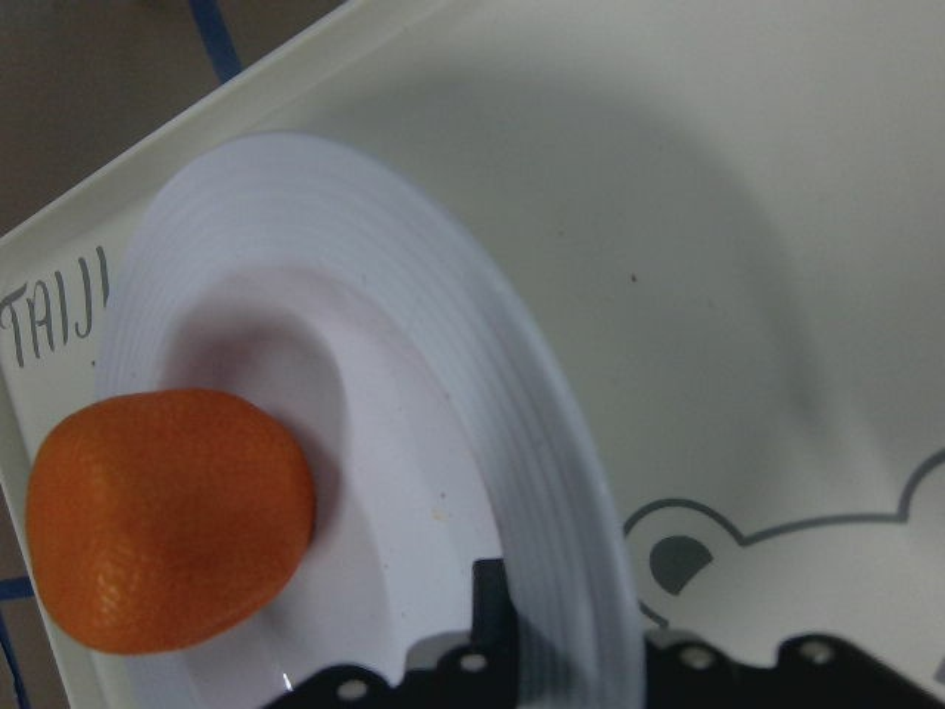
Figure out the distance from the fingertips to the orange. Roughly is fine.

It's 4 inches.

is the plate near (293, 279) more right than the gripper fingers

no

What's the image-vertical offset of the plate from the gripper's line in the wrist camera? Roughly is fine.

I'd say 3 inches up.

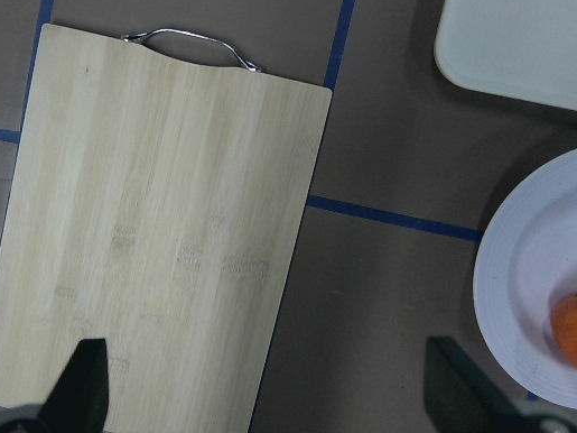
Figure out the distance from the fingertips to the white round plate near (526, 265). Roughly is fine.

It's 14 inches.

